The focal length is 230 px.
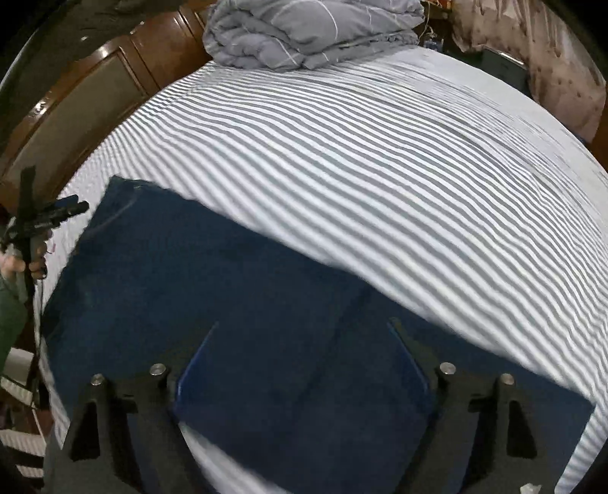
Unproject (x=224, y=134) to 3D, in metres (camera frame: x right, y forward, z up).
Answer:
(-0.130, 0.340, 0.205)

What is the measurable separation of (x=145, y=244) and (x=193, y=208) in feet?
0.249

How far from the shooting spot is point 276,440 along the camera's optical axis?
0.141 m

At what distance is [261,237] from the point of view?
8.67 inches

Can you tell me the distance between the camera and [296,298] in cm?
19.0

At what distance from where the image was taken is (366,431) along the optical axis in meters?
0.136

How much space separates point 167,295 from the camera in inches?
8.02

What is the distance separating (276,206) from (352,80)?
0.366 metres

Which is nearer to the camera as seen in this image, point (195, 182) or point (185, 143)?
point (195, 182)

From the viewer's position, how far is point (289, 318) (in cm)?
18.3

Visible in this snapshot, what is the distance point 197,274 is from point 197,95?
1.790 ft

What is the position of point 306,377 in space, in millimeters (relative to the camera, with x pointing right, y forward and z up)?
(3, 162, -91)

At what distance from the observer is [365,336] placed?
17.1 centimetres

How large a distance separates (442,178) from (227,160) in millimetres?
288

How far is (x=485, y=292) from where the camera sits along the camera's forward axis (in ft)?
0.574

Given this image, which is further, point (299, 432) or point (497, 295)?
point (497, 295)

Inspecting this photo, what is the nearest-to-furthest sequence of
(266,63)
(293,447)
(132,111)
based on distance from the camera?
(293,447), (266,63), (132,111)
